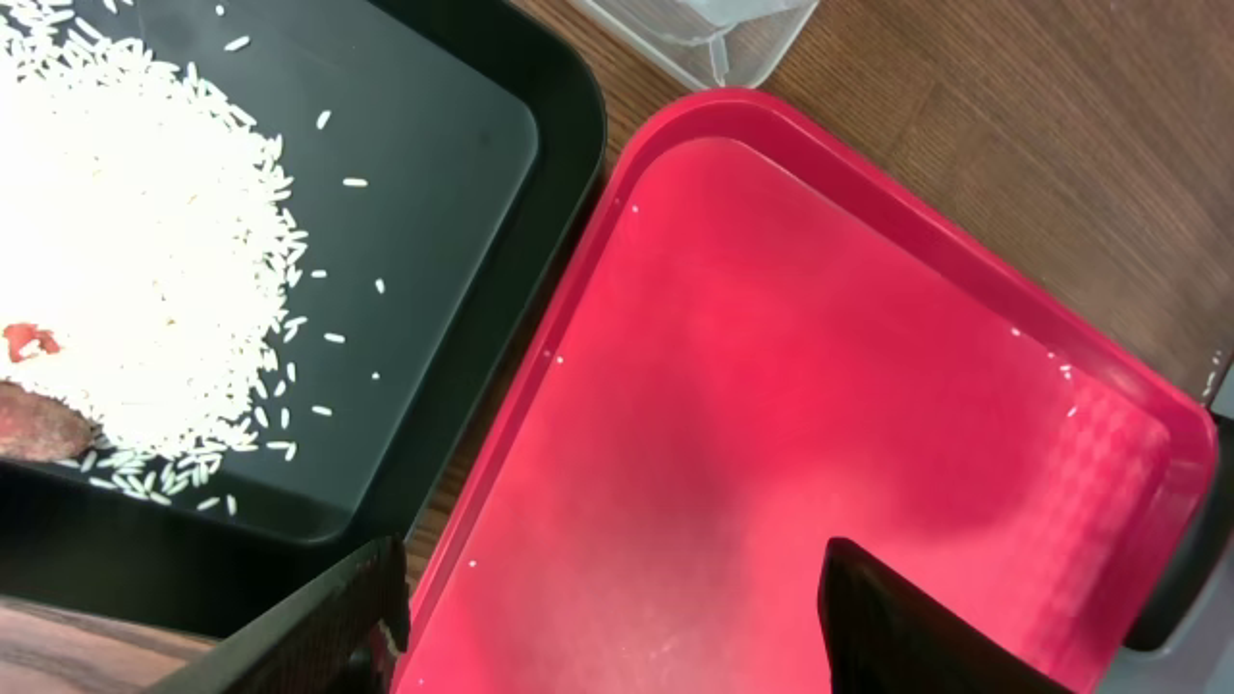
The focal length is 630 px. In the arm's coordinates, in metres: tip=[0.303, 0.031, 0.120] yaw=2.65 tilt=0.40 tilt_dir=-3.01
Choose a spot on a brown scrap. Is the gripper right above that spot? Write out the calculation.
Brown scrap: pixel (39, 419)
Going straight down, the gripper lands at: (491, 364)
Offset right in the picture ≈ -0.122 m
Offset up in the picture ≈ -0.003 m
Picture right, in the arm's axes = (cos(yaw), sin(yaw)) = (cos(2.65), sin(2.65)) = (-0.882, 0.472)
Picture up, in the arm's axes = (-sin(yaw), cos(yaw)) = (-0.472, -0.882)
Move = offset right × picture right + offset up × picture up = -0.122 × (-0.882, 0.472) + (-0.003) × (-0.472, -0.882) = (0.109, -0.055) m
New position = tip + move = (0.303, 0.031) + (0.109, -0.055) = (0.412, -0.024) m
Distance to move = √(0.109² + (-0.055)²) = 0.122 m
Lined up (within 0.02 m)? 0.122 ≥ 0.02, so no
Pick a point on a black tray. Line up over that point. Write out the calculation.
Black tray: pixel (454, 116)
Going straight down, the gripper lands at: (491, 364)
Offset right in the picture ≈ -0.010 m
Offset up in the picture ≈ 0.080 m
Picture right, in the arm's axes = (cos(yaw), sin(yaw)) = (cos(2.65), sin(2.65)) = (-0.882, 0.472)
Picture up, in the arm's axes = (-sin(yaw), cos(yaw)) = (-0.472, -0.882)
Move = offset right × picture right + offset up × picture up = -0.010 × (-0.882, 0.472) + 0.080 × (-0.472, -0.882) = (-0.029, -0.075) m
New position = tip + move = (0.303, 0.031) + (-0.029, -0.075) = (0.274, -0.044) m
Distance to move = √((-0.029)² + (-0.075)²) = 0.080 m
Lined up before the move (within 0.02 m)? 0.080 ≥ 0.02, so no
